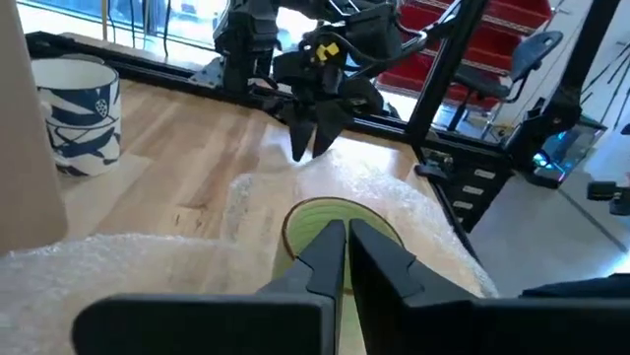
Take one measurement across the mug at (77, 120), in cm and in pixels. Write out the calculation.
Real size ≈ 12.7 cm
Edges: (74, 58), (80, 175)
Apparent size = √((80 − 74)² + (175 − 58)²) = 117 px
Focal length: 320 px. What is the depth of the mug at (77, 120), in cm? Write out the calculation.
Depth = focal length × real size ÷ apparent size = 320 × 12.7 ÷ 117 = 34.7 cm
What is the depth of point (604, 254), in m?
1.947
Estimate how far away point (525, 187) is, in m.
2.486
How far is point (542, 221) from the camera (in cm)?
210.8
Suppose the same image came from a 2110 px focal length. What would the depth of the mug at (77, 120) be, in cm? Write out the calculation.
Depth = focal length × real size ÷ apparent size = 2110 × 12.7 ÷ 117 = 229.0 cm
